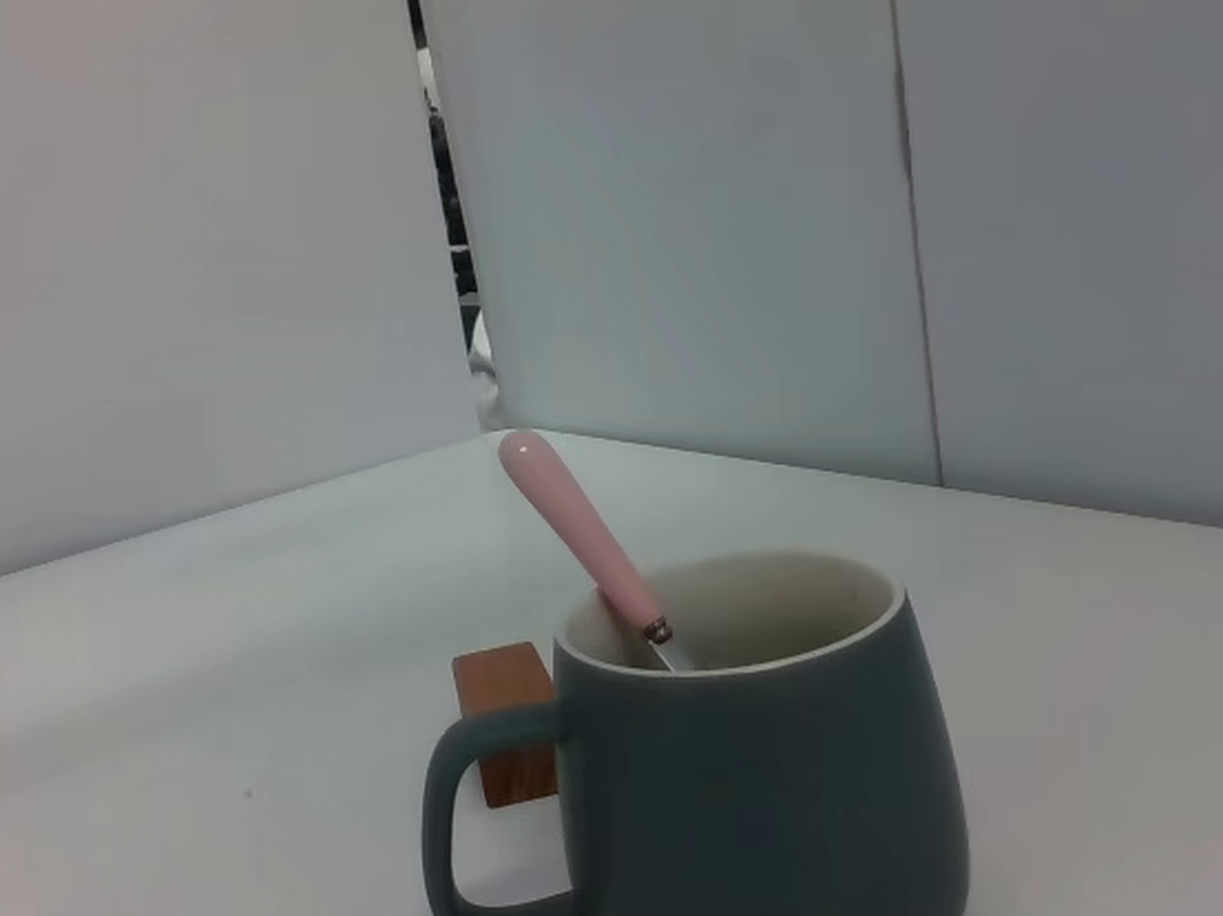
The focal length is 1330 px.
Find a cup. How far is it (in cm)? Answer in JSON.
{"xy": [764, 802], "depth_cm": 27.7}
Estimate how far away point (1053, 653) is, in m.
0.469
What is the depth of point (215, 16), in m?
0.861
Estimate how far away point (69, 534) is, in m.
0.864
